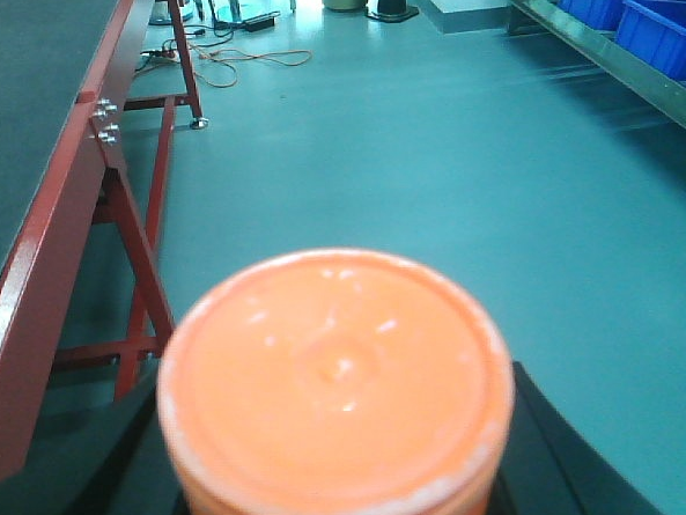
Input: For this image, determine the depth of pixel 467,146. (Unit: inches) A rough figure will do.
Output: 84 inches
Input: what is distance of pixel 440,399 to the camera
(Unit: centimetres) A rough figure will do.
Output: 9 centimetres
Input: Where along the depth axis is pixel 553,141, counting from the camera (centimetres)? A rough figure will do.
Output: 216 centimetres
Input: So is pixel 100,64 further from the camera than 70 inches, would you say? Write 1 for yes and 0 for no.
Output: 0
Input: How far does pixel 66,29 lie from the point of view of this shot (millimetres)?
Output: 1146 millimetres
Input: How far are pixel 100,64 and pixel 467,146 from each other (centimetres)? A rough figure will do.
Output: 145 centimetres
